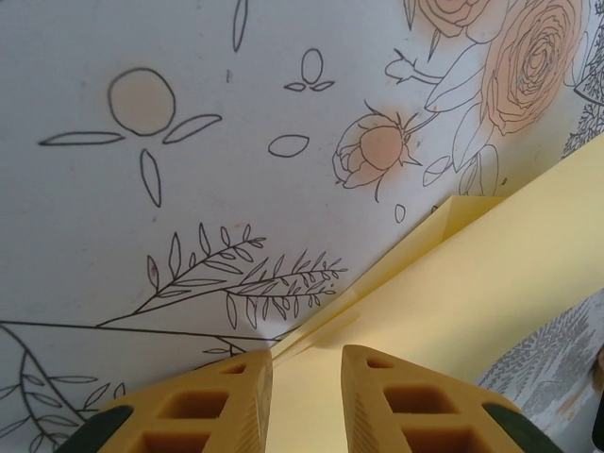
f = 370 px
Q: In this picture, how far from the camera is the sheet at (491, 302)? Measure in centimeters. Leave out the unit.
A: 15.6
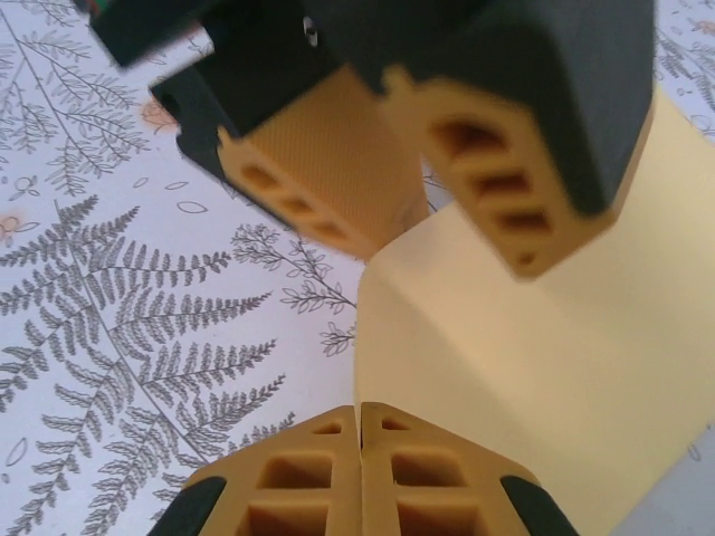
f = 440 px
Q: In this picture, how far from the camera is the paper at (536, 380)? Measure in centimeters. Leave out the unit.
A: 14.4
